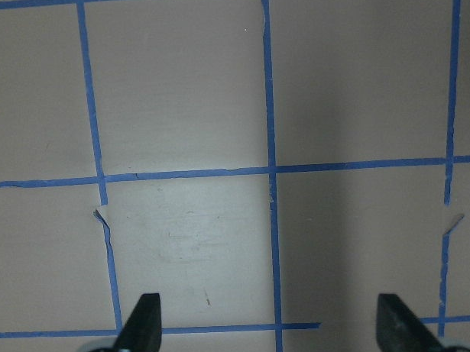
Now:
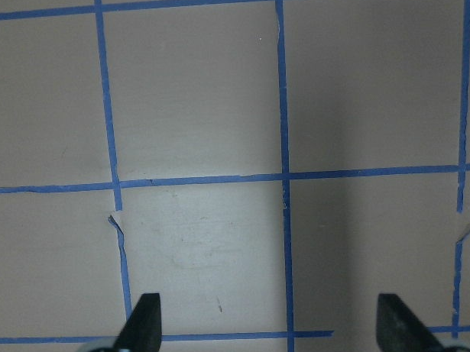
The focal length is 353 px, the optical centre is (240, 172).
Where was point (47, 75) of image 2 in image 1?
[28, 68]
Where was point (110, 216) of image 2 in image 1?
[95, 210]
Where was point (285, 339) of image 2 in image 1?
[273, 331]
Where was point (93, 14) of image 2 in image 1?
[74, 5]
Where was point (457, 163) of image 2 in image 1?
[445, 156]
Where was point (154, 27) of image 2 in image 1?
[137, 17]
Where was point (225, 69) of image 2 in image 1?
[210, 61]
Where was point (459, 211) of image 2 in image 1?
[446, 203]
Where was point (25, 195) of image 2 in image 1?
[9, 190]
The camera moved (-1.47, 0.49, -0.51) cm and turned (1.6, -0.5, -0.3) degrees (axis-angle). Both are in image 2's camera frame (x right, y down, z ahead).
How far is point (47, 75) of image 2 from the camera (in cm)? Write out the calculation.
Match in image 1: (28, 68)
Lens distortion: small
Without the rotation = (28, 68) rotated by (-1.6, 0.5, 0.3) degrees = (34, 78)
Shift in x = 34 - 47 = -13 px
Pixels from centre = 34 - 240 = -206 px
Depth = (focal length * move right - pixels from centre * move ahead) / shift = (353 * (-1.47) - (-206) * (-0.51)) / (-13) = (-518.91 - 105.06) / (-13) = -623.97 / (-13) = 48.0 cm
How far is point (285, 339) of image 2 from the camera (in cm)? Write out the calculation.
Match in image 1: (273, 331)
Lens distortion: small
Without the rotation = (273, 331) rotated by (-1.6, 0.5, 0.3) degrees = (276, 343)
Shift in x = 276 - 285 = -9 px, too small to triangulate
Estimated depth ≈ 53.3 cm
